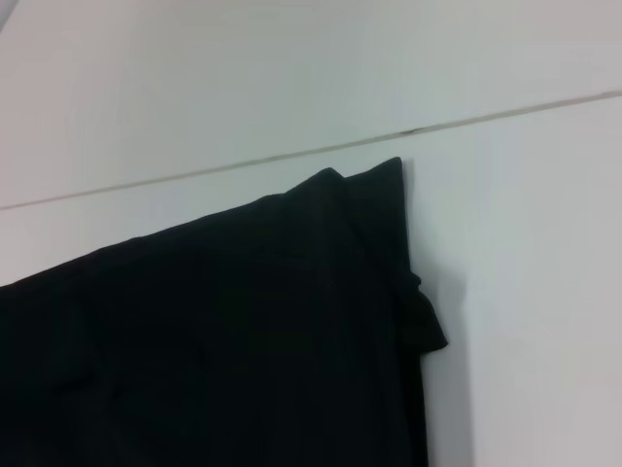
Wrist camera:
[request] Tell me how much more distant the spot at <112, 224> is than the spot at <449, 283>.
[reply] About 19.1 centimetres.
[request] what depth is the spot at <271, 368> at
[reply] Maybe 35.0 centimetres.
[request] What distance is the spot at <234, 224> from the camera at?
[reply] Its depth is about 41.5 centimetres.
